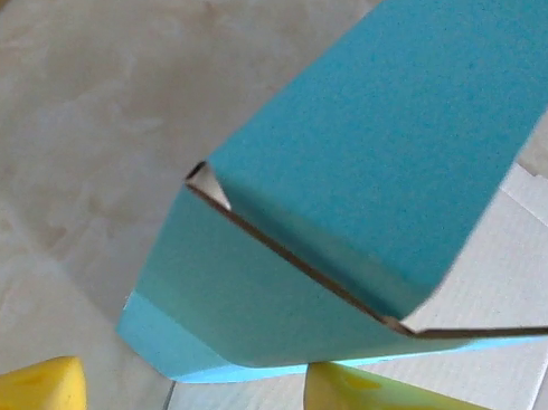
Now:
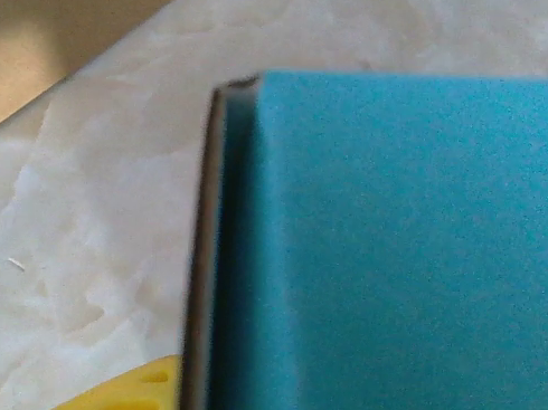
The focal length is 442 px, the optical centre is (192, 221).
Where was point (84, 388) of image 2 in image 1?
[71, 288]
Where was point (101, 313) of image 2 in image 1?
[64, 230]
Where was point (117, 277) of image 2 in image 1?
[68, 200]
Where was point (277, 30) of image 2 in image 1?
out of view
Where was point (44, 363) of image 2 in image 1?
[30, 281]
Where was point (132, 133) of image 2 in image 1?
[40, 87]
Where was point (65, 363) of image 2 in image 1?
[48, 275]
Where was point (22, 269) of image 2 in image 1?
out of view
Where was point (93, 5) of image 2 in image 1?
out of view
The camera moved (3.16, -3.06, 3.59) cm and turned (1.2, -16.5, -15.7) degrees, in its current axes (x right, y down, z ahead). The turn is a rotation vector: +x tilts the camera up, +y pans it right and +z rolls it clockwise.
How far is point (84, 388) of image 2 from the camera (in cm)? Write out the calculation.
Same point in image 1: (71, 288)
Lens distortion: small
With the camera's turn undone = (71, 288) rotated by (-1.2, 16.5, 15.7) degrees = (185, 278)
Parallax in y = 278 - 388 = -110 px
Pixels from centre = 278 - 221 = 57 px
Depth = (focal length × move down - pixels from centre × move ahead) / parallax = (442 × (-3.06) - 57 × 3.59) / (-110) = (-1352.52 - 204.63) / (-110) = -1557.15 / (-110) = 14.2 cm
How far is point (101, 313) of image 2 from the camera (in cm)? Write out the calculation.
Same point in image 1: (64, 230)
Lens distortion: small
With the camera's turn undone = (64, 230) rotated by (-1.2, 16.5, 15.7) degrees = (194, 222)
Parallax in x = 194 - 101 = 93 px
Pixels from centre = 194 - 192 = 2 px
Depth = (focal length × move right - pixels from centre × move ahead) / parallax = (442 × 3.16 - 2 × 3.59) / 93 = (1396.72 - 7.18) / 93 = 1389.54 / 93 = 14.9 cm
